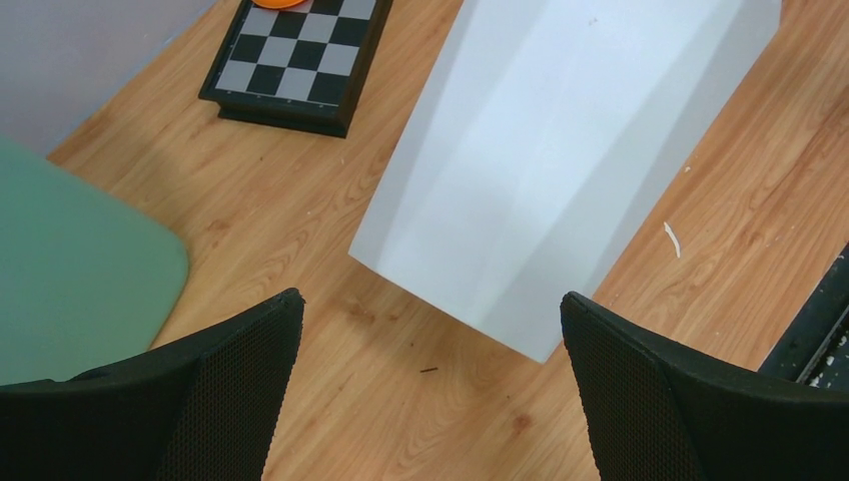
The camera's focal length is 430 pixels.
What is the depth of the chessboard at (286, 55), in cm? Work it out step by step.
Physical span: about 16.5 cm
Endpoints: (221, 45), (369, 69)
Apparent span = sqrt((369 - 221)^2 + (69 - 45)^2) = 150 px
Distance from the camera = focal length * physical span / apparent span = 430 * 16.5 / 150 = 47.3 cm
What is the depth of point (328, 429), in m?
0.37
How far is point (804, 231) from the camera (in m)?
0.37
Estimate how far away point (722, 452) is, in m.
0.07
